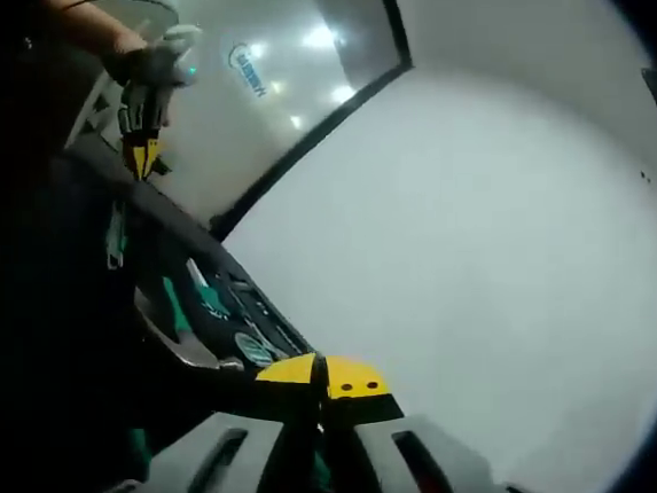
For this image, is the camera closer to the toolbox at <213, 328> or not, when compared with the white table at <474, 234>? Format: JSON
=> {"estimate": true}
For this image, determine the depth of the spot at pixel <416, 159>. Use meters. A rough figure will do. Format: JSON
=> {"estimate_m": 0.83}
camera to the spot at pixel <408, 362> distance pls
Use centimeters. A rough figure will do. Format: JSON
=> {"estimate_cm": 54}
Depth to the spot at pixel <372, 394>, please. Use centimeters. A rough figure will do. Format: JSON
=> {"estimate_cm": 7}
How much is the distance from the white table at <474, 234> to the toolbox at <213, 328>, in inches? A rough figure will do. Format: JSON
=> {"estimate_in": 28}
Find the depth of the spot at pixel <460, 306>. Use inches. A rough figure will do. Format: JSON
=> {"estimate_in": 22}
